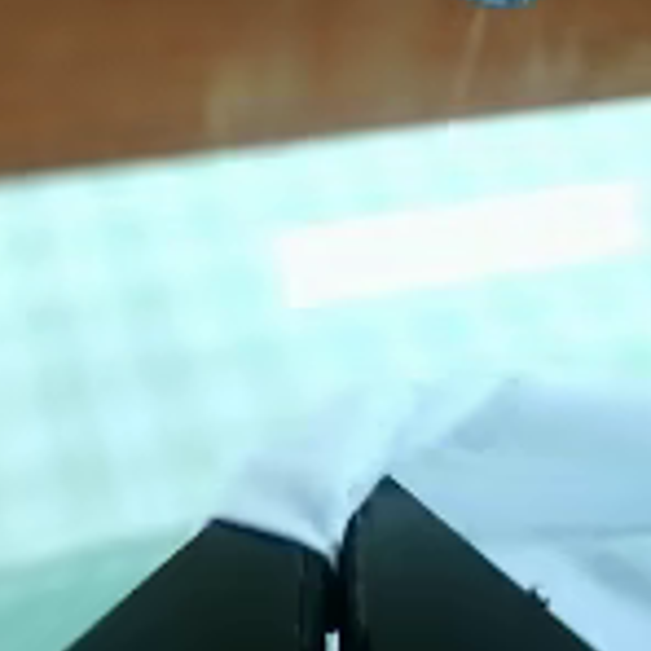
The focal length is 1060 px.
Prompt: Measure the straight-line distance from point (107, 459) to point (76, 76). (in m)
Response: 0.417

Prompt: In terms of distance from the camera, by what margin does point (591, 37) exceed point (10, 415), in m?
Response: 0.374

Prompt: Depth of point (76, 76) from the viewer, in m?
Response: 1.003

